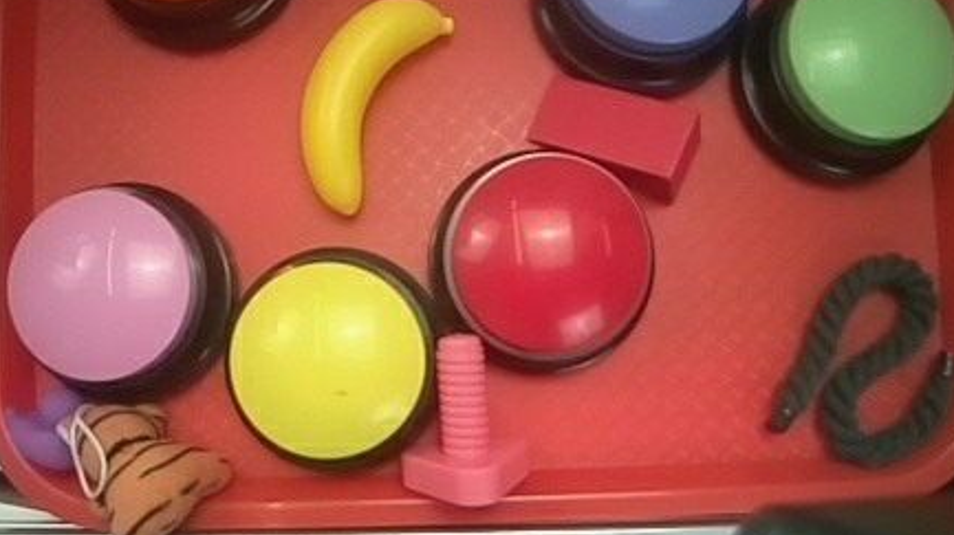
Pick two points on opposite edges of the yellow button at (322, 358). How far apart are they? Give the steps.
Physical size ≈ 7.4 cm
Opposite edges: (228, 358), (432, 358)
Size in the image = 432 - 228 = 204 px
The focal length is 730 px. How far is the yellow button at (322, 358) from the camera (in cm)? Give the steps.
Distance = focal length · physical size / size in the image = 730 · 7.4 / 204 = 26.5 cm
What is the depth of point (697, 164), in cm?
29.5
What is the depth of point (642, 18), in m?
0.264
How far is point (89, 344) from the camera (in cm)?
26.0
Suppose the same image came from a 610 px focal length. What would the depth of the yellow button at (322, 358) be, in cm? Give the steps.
Distance = focal length · physical size / size in the image = 610 · 7.4 / 204 = 22.1 cm
